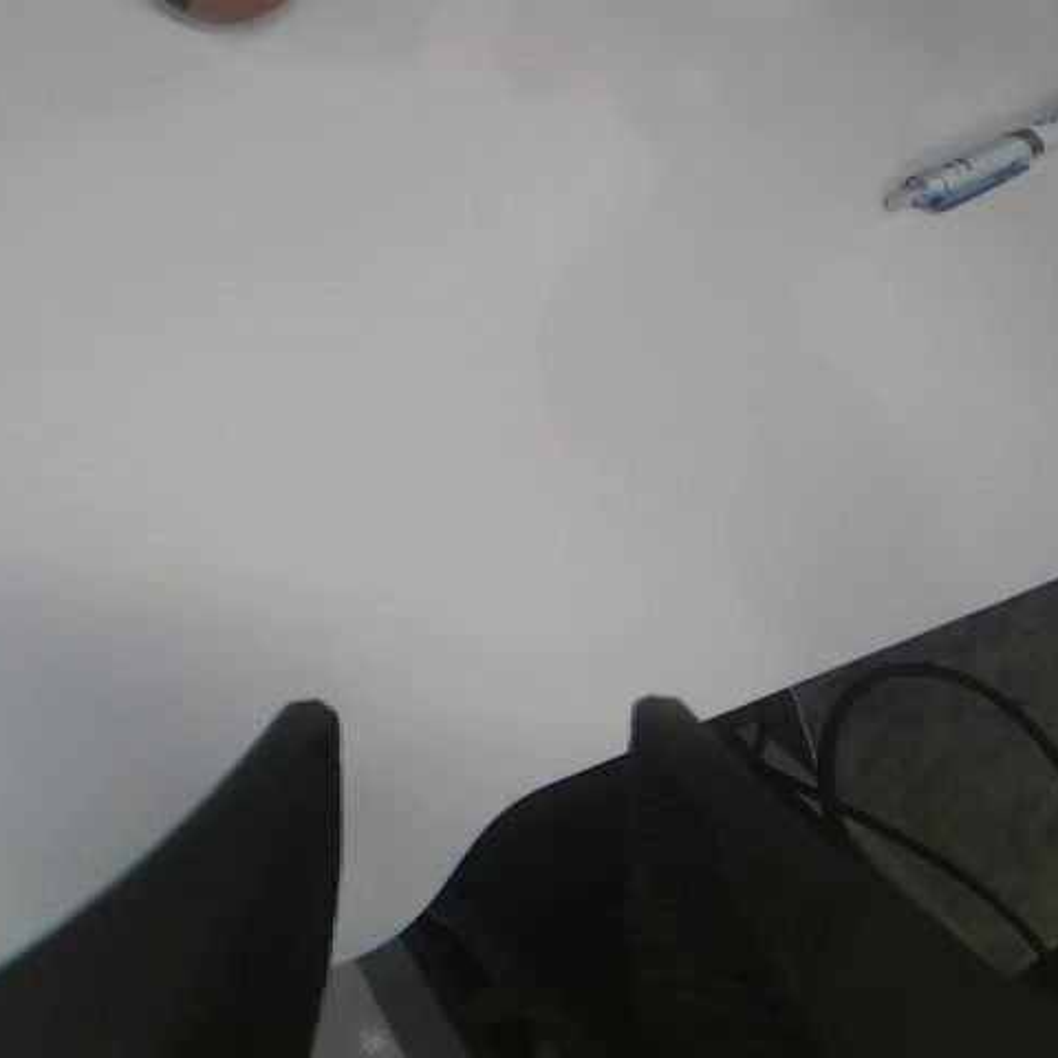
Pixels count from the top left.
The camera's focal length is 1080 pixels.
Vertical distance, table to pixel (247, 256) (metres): 0.000
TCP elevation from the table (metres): 0.197
